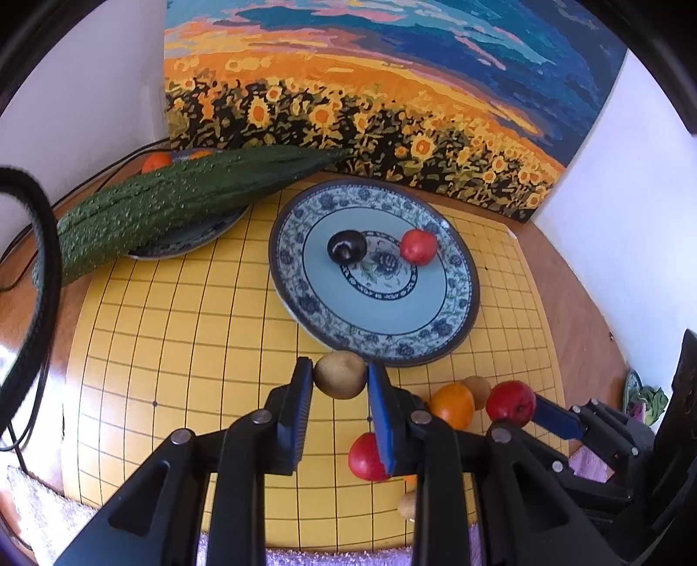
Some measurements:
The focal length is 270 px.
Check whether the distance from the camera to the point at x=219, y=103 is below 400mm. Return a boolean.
True
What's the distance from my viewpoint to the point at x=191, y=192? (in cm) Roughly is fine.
The point at x=191, y=192 sits about 15cm away.
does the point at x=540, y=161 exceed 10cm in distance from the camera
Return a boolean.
True
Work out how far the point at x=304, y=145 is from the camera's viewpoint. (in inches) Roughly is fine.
Looks like 10in.
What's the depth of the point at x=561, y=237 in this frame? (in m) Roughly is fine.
The point at x=561, y=237 sits about 0.31m away.
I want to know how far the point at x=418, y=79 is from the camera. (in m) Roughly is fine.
I'd estimate 0.18m.
